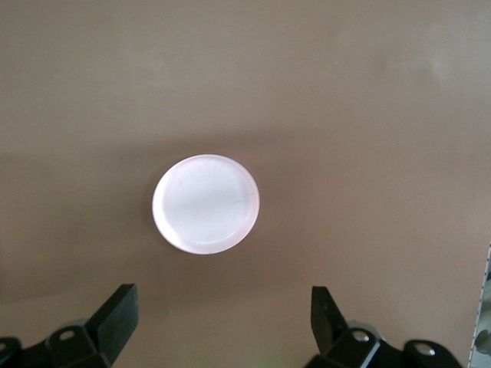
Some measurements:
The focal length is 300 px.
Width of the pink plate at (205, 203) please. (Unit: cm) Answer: 18.8 cm
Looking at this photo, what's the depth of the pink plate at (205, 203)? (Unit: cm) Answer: 53.6 cm
